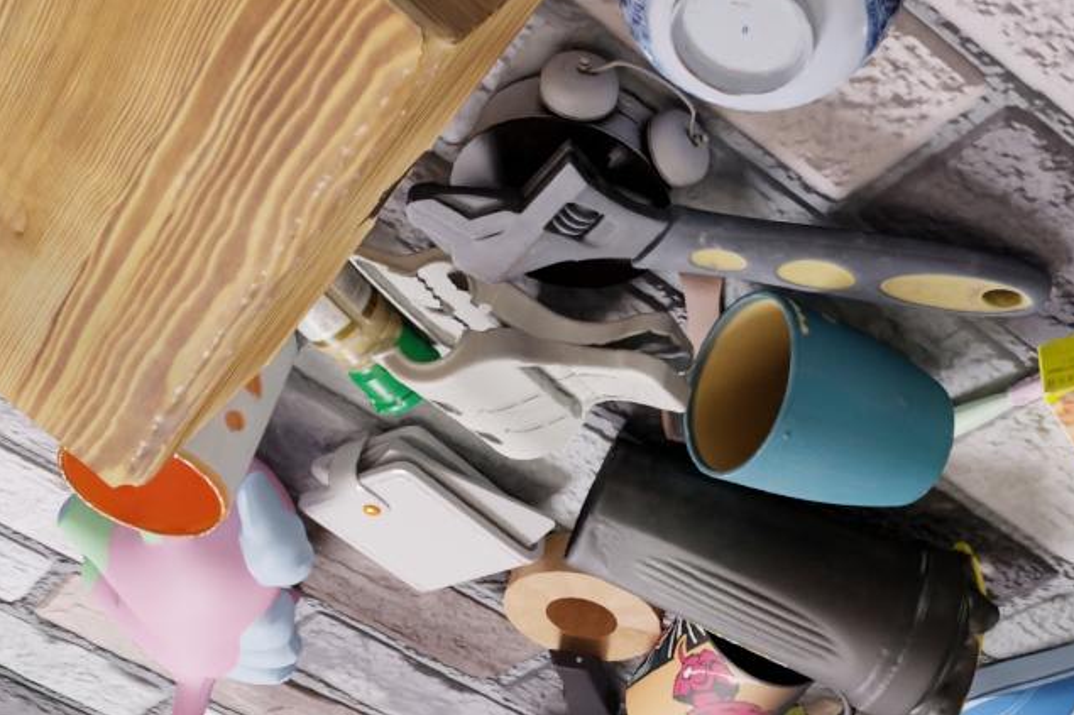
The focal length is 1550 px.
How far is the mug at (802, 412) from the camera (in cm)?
71.2
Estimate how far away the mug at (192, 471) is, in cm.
76.2
